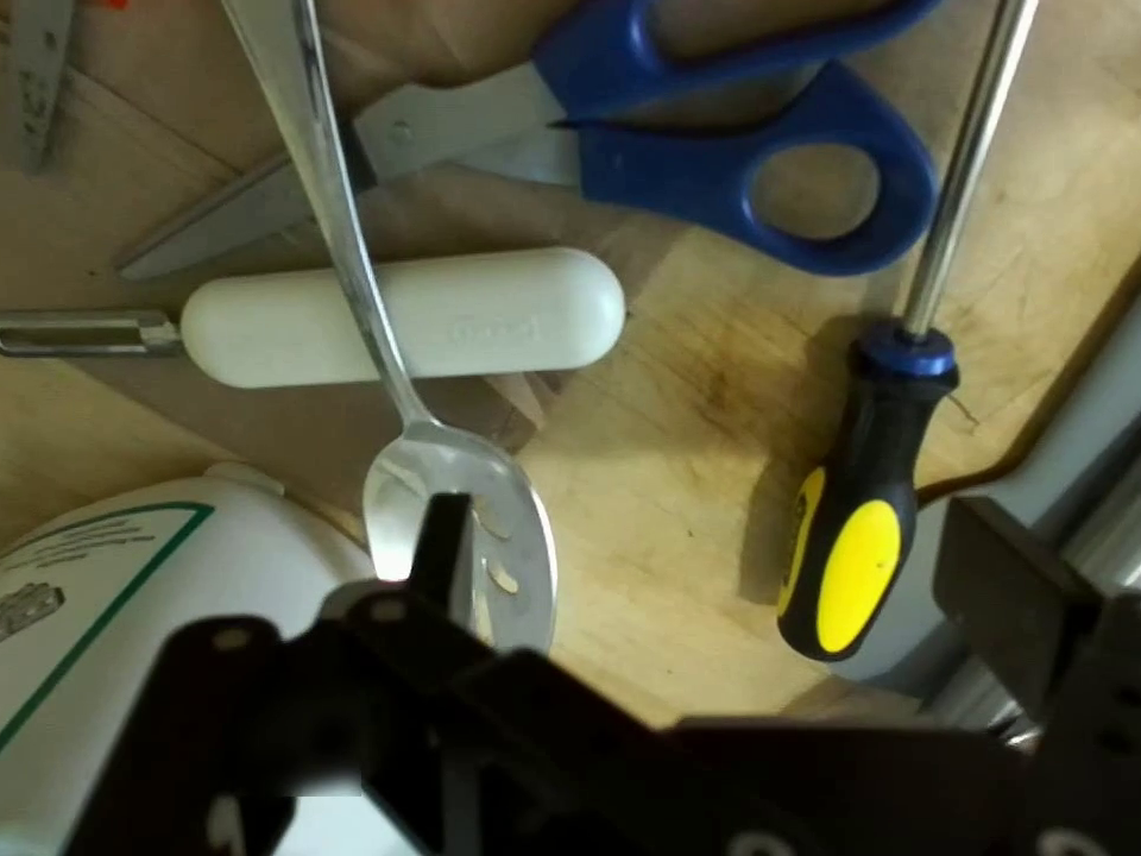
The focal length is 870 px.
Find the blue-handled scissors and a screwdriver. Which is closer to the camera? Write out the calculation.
Blue-handled scissors: pixel (517, 123), depth ≈ 18.3 cm
Screwdriver: pixel (856, 501), depth ≈ 20.7 cm
Depths: 18.3 < 20.7
Answer: blue-handled scissors
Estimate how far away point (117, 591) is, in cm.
21.4
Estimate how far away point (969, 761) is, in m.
0.090
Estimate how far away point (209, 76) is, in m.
0.193
